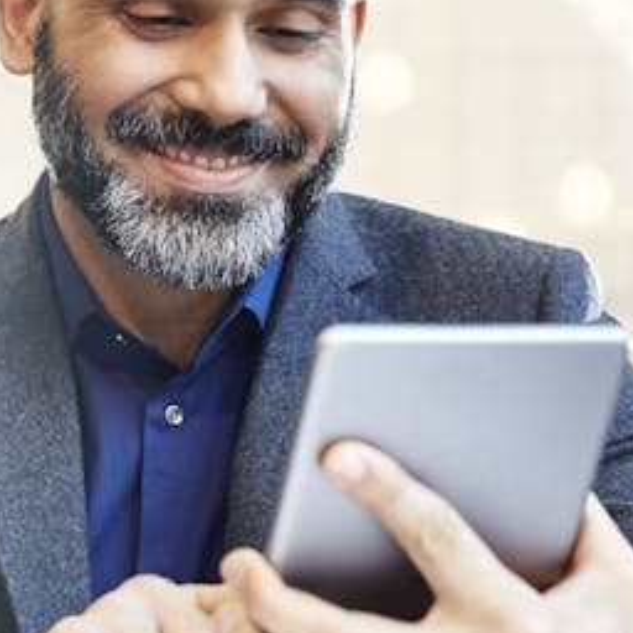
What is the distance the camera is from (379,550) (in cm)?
91

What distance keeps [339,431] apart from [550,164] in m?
3.18

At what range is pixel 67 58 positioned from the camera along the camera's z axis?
1510 millimetres

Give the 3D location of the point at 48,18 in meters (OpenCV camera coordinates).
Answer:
(-0.17, -0.19, 1.56)

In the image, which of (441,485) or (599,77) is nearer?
(441,485)

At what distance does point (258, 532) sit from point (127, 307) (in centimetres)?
21

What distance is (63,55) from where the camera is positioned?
152 centimetres

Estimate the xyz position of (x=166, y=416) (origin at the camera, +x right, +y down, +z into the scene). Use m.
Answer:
(-0.09, 0.06, 1.51)

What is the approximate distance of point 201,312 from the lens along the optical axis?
5.08 feet

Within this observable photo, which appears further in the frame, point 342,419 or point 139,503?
point 139,503

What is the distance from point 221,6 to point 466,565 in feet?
2.05

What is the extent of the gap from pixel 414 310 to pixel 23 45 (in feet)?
1.08

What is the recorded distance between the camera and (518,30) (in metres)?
4.06

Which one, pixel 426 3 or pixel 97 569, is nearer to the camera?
pixel 97 569

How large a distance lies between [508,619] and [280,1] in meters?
0.61

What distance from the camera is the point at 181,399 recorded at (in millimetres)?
1513

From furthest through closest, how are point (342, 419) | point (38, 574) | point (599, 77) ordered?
point (599, 77)
point (38, 574)
point (342, 419)

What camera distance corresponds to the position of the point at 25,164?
163 inches

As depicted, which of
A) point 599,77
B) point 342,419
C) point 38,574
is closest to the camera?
point 342,419

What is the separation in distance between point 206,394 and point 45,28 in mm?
261

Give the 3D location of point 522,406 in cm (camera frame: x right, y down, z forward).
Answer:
(7, 3, 86)

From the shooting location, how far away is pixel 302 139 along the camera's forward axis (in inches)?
57.6

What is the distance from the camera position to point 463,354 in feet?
2.72
